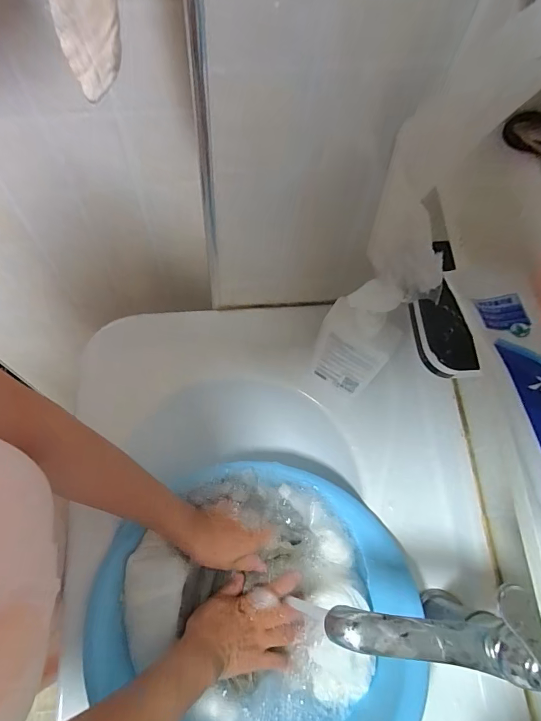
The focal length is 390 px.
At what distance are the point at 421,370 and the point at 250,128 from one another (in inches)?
12.35

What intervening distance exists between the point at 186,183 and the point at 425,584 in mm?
528

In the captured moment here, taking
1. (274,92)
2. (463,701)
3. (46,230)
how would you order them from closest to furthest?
1. (274,92)
2. (463,701)
3. (46,230)

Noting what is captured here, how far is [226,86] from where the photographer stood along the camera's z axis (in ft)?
1.058

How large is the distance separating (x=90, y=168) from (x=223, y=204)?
0.509 ft

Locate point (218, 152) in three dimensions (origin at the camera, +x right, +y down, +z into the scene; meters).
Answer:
(-0.049, -0.168, 0.374)

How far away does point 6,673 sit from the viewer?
7.12 inches

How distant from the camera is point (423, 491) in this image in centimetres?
46.7

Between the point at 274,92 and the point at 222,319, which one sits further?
the point at 222,319

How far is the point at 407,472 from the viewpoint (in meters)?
0.482

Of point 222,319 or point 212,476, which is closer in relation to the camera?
point 212,476

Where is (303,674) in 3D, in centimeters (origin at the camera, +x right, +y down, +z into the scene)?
(3.8, 35.7, 37.6)

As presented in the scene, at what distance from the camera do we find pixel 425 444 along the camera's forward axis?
48.7 centimetres

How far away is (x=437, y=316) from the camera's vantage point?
0.398 m

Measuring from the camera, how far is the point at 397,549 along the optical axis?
0.421 metres

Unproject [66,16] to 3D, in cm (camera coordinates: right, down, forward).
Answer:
(-11.9, -18.8, 25.8)

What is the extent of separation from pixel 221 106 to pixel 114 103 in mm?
132

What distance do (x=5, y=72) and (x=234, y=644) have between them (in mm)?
579

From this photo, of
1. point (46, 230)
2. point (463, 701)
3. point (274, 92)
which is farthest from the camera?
point (46, 230)

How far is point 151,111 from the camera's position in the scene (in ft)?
1.334

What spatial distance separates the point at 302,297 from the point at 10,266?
1.295 feet

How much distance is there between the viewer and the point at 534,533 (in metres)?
0.220
